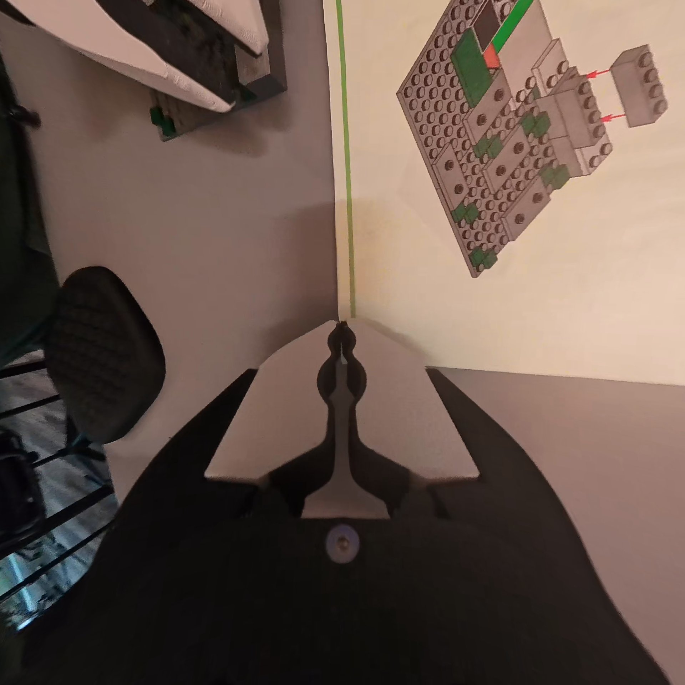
Relative to the camera, the spot at 213,277 sits at a depth of 19.3 cm.
The camera sees the spot at 84,112 at a depth of 21.0 cm.
Of the spot at 645,492 and the spot at 384,468, the one with the larger depth is the spot at 645,492.
From the lens, the spot at 588,112 is about 9.7 cm away.
For the spot at 315,255 versus the spot at 296,433, closer to the camera is the spot at 296,433.
